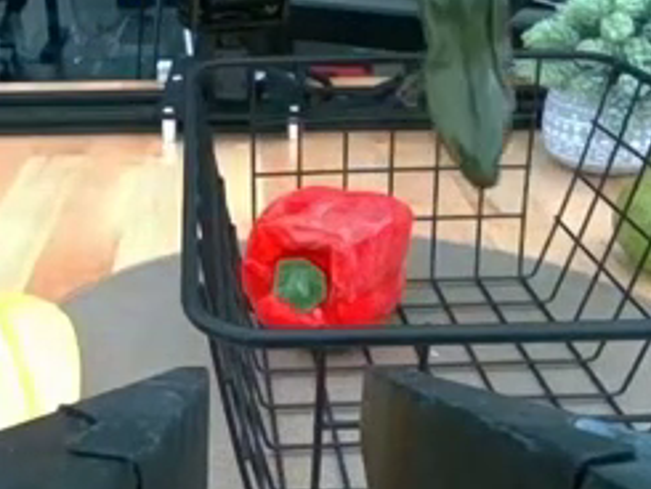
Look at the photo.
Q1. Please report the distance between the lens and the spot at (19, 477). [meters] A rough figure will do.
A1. Somewhere near 0.06 m.

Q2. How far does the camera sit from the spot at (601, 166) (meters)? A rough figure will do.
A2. About 0.62 m.

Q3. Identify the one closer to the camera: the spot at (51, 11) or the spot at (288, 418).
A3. The spot at (288, 418) is closest.

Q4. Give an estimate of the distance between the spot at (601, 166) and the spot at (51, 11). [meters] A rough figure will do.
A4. Just about 2.41 m.

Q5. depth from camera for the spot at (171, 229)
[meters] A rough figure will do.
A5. It's about 0.57 m away.

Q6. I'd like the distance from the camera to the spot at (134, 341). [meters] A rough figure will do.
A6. Looks like 0.44 m.

